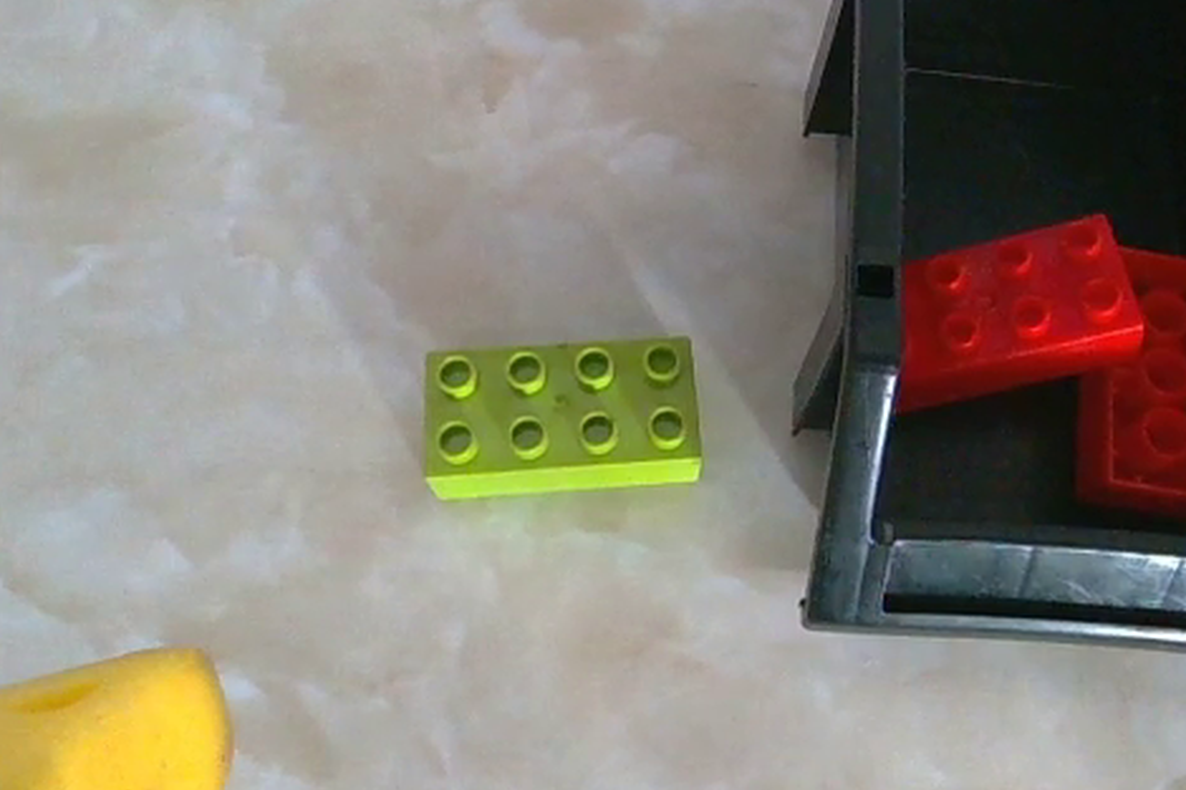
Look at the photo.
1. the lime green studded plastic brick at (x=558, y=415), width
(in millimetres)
Probably around 35 millimetres.
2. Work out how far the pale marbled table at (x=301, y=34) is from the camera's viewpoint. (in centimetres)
That's 29.3 centimetres.
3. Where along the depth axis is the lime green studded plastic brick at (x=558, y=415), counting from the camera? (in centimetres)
23.2 centimetres.
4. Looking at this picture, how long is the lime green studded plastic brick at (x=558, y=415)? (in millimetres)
63 millimetres or so.
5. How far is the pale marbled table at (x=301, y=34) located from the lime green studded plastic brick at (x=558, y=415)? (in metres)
I'd say 0.152 metres.
